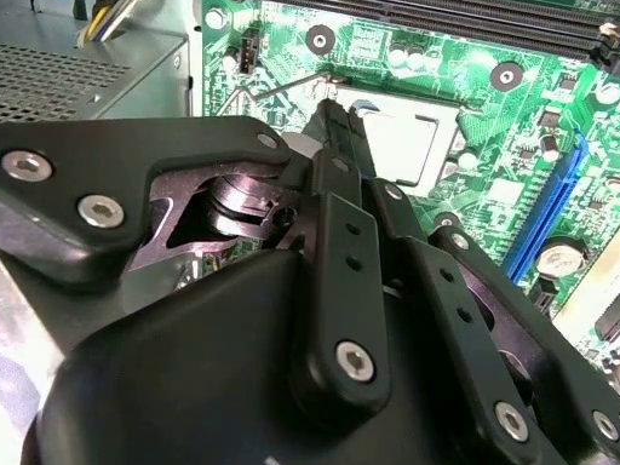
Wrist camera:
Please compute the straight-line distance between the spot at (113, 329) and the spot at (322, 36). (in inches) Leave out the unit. 6.3
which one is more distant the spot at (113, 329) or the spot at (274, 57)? spot at (274, 57)
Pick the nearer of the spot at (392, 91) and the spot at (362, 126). spot at (362, 126)
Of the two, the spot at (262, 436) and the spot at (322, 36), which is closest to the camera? spot at (262, 436)
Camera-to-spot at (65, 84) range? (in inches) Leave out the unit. 6.4
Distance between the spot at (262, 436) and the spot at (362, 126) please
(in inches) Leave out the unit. 4.8
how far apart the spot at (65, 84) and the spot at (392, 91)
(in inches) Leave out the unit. 5.0
